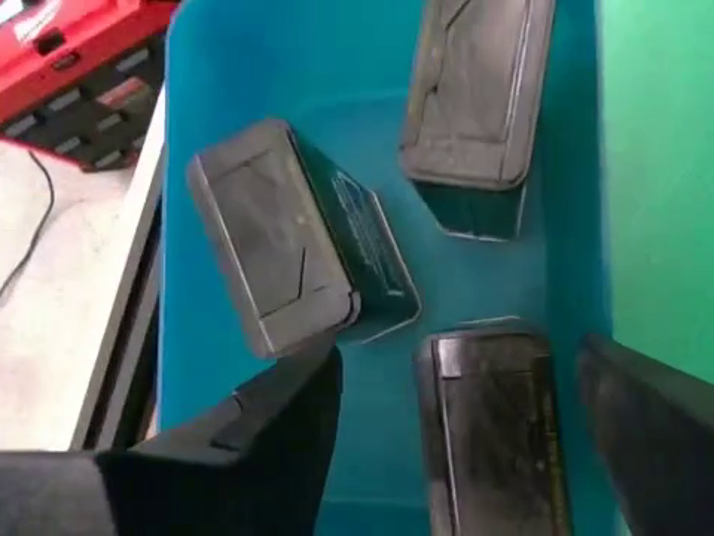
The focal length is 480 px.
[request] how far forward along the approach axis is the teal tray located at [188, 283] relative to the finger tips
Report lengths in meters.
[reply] 0.040 m
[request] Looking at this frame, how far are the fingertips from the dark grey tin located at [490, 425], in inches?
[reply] 0.6 in
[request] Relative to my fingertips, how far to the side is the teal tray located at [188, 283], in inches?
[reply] Left by 3.1 in
